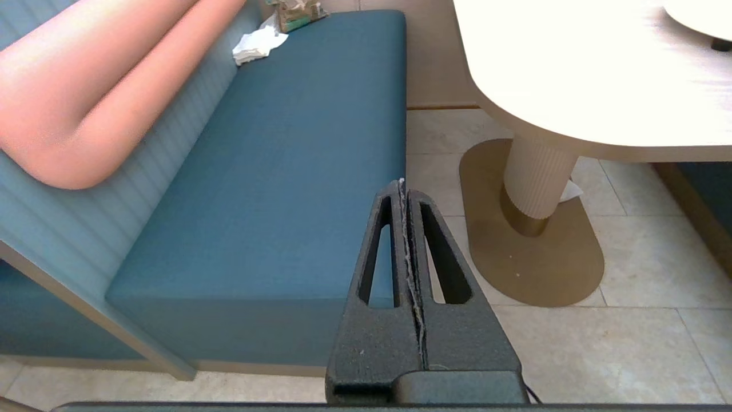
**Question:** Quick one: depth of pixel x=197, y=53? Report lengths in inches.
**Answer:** 29.0 in

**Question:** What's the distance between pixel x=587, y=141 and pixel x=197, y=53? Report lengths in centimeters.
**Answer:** 71.4 cm

